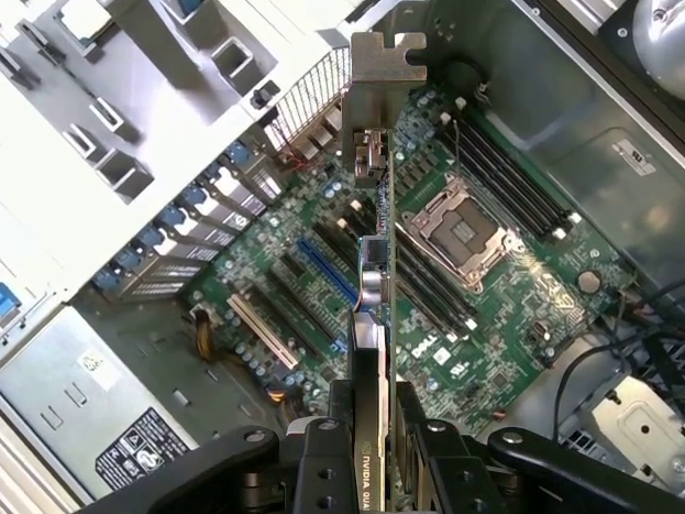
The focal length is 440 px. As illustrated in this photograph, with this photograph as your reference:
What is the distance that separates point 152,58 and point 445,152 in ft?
0.912

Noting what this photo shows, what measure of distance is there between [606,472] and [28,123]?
1.796ft

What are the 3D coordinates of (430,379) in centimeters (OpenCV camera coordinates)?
(8.1, 11.2, 39.8)

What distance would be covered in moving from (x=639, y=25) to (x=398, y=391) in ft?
1.567

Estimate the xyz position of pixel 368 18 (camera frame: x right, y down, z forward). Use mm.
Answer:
(17, -154, 279)

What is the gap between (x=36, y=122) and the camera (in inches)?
17.36

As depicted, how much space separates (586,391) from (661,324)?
0.092 m

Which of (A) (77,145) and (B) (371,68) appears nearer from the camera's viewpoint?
(B) (371,68)

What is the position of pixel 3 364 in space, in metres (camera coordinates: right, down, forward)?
(-0.205, 0.065, 0.259)

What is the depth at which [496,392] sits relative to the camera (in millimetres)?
396

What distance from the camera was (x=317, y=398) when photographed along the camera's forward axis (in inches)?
15.74

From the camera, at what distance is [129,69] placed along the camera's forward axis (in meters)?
0.435

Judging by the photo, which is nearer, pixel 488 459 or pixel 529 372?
pixel 488 459

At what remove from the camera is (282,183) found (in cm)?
38.1

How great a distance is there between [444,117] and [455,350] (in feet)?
0.695

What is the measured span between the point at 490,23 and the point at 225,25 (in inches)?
10.57

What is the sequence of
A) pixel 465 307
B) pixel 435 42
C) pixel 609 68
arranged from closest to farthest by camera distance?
pixel 609 68 → pixel 435 42 → pixel 465 307

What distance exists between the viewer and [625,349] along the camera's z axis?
402 millimetres

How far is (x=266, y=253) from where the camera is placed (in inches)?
15.99

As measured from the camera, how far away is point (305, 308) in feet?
1.317

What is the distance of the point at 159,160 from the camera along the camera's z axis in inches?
17.02

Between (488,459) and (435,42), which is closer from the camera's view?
(488,459)

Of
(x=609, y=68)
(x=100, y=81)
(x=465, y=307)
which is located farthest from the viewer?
(x=100, y=81)
